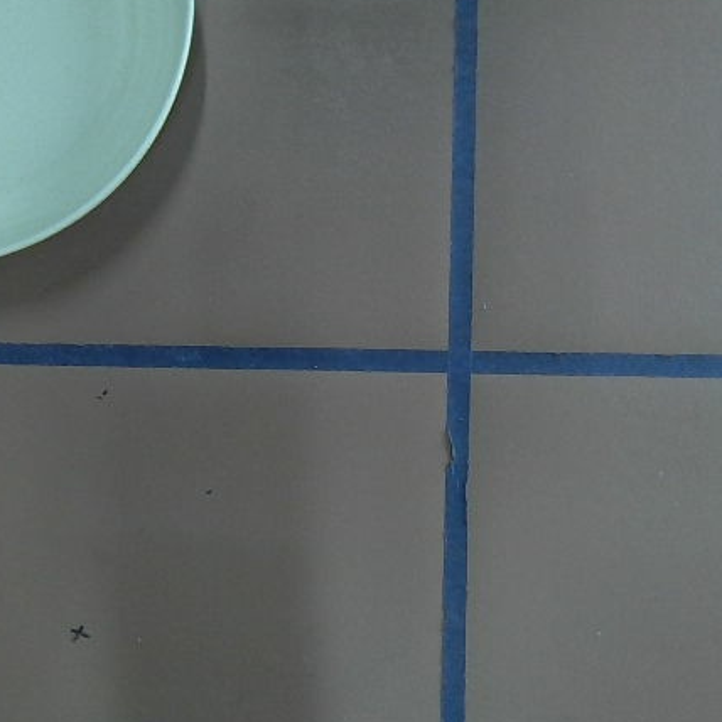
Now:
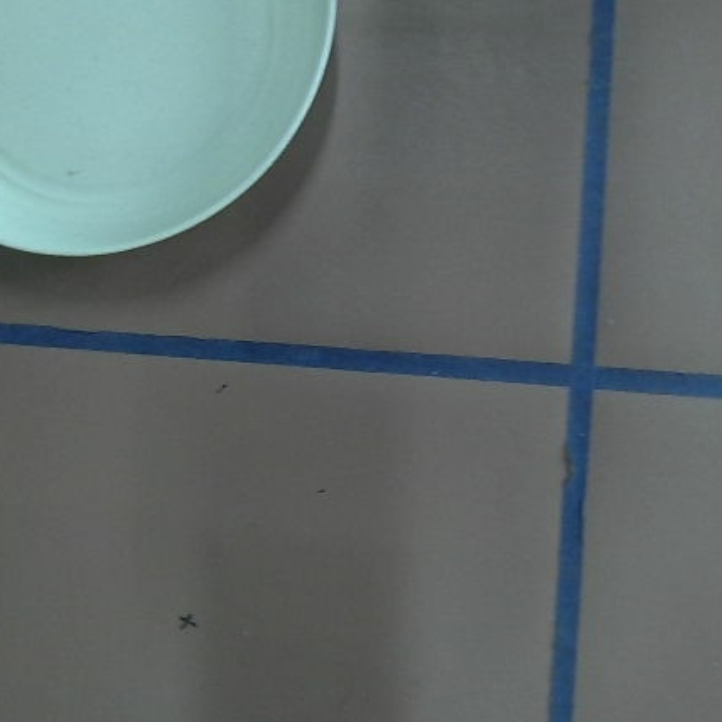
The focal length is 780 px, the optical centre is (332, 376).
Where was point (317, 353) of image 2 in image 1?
[198, 353]
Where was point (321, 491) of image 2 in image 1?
[209, 492]
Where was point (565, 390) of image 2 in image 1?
[444, 376]
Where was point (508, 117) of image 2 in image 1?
[375, 107]
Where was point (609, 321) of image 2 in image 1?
[483, 306]
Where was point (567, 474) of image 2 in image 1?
[450, 460]
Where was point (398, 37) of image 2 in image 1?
[263, 31]
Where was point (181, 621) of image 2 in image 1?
[72, 633]
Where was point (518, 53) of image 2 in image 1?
[382, 43]
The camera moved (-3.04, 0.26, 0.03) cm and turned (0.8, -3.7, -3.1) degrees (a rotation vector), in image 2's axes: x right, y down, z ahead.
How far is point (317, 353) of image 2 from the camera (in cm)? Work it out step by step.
Same point in image 1: (198, 353)
Lens distortion: small
With the camera's turn undone = (198, 353) rotated by (-0.8, 3.7, 3.1) degrees = (251, 358)
Parallax in x = 251 - 317 = -66 px
Pixels from centre = 251 - 332 = -81 px
Depth = (focal length × move right - pixels from centre × move ahead) / parallax = (780 × (-3.04) - (-81) × 0.03) / (-66) = (-2371.2 - (-2.43)) / (-66) = -2368.77 / (-66) = 35.9 cm
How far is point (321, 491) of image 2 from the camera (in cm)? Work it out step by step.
Same point in image 1: (209, 492)
Lens distortion: small
With the camera's turn undone = (209, 492) rotated by (-0.8, 3.7, 3.1) degrees = (254, 497)
Parallax in x = 254 - 321 = -67 px
Pixels from centre = 254 - 332 = -78 px
Depth = (focal length × move right - pixels from centre × move ahead) / parallax = (780 × (-3.04) - (-78) × 0.03) / (-67) = (-2371.2 - (-2.34)) / (-67) = -2368.86 / (-67) = 35.4 cm
